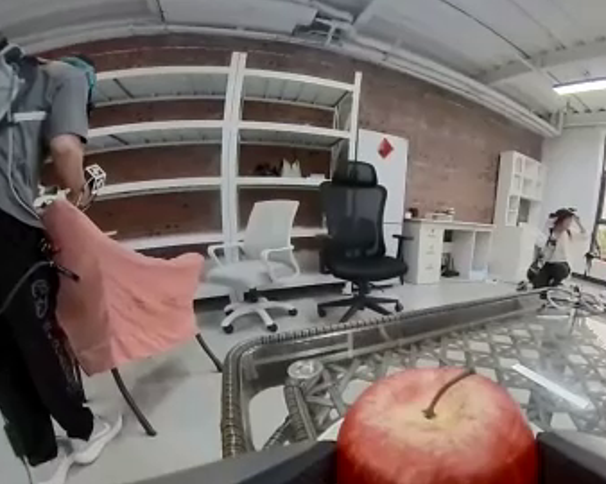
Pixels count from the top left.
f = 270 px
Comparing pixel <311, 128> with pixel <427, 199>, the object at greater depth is pixel <427, 199>.
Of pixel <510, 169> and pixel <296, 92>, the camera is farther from pixel <510, 169>.
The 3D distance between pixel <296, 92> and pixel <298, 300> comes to 1.68 meters.
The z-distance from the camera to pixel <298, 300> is 2.14 meters.
